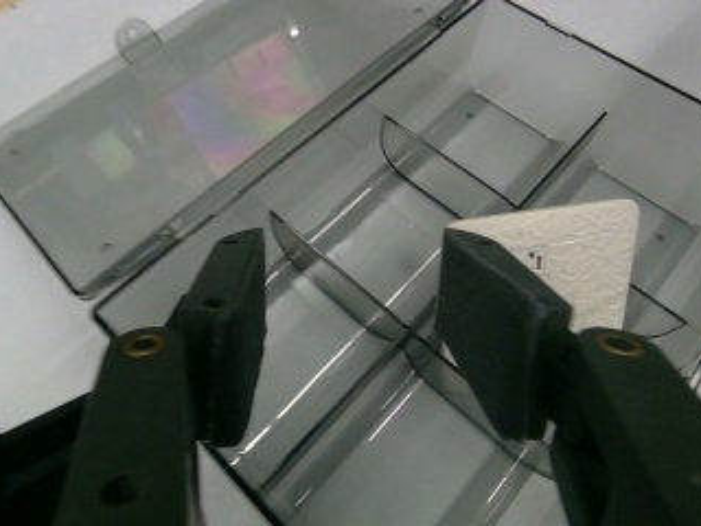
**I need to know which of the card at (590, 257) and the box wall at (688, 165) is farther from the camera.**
The more distant is the box wall.

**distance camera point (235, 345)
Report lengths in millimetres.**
I'd say 77 millimetres.

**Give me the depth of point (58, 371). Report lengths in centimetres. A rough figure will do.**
Estimated at 16 centimetres.

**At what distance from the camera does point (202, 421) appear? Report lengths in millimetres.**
Close to 78 millimetres.

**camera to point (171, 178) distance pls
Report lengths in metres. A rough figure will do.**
Somewhere near 0.19 metres.

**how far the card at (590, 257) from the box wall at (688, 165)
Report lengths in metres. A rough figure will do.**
Straight line: 0.07 metres.

